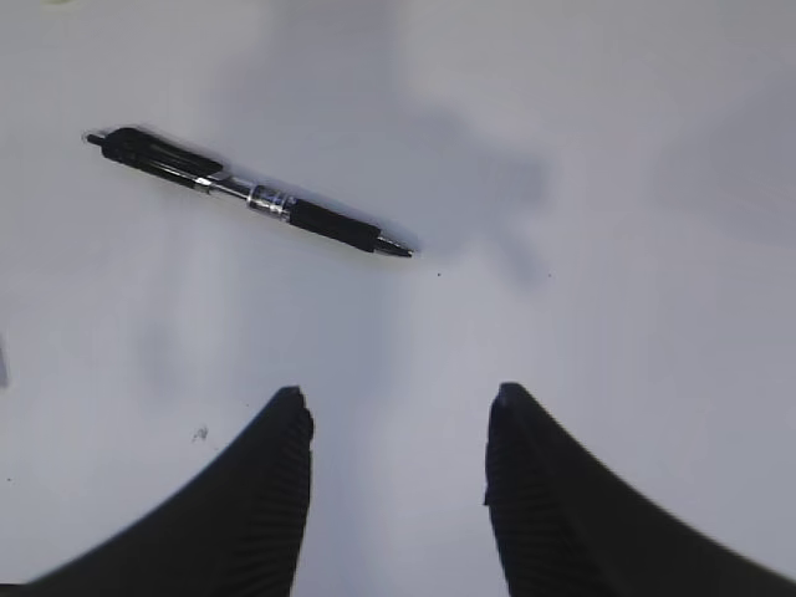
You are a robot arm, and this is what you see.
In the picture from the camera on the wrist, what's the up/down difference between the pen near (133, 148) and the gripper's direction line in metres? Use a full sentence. The tool-frame vertical offset from the gripper line to the pen comes out to 0.014 meters up.
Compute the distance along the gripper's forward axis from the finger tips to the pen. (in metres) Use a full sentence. Projected onto the approach axis, the distance from the fingertips to the pen comes to 0.163 meters.
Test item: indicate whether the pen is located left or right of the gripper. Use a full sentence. To line up with the pen, the gripper must shift left.
